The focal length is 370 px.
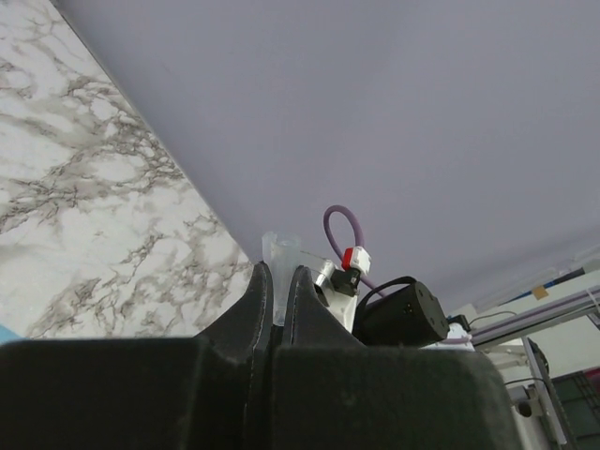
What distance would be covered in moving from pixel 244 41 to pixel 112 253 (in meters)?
0.431

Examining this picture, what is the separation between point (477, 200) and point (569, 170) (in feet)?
0.525

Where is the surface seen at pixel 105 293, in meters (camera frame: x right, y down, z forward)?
(-0.252, 0.082, 0.466)

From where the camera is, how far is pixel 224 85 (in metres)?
0.693

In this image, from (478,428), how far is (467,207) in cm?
75.3

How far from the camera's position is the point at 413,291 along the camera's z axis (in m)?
0.328

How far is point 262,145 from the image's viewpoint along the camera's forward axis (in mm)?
724

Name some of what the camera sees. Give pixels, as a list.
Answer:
- clear cap (279,251)

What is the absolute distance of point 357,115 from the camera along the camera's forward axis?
672 mm

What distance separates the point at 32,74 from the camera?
532mm

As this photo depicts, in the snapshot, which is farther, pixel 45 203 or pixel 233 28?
pixel 233 28

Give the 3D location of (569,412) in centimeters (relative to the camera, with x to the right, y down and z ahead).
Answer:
(158.0, 108.0, 215.0)

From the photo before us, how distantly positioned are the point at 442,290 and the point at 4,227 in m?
0.767

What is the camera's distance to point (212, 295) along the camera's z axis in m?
0.624

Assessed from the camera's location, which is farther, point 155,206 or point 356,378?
point 155,206

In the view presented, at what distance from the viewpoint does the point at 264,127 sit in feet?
2.327

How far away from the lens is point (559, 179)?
26.14 inches

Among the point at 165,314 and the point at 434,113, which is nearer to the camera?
the point at 165,314
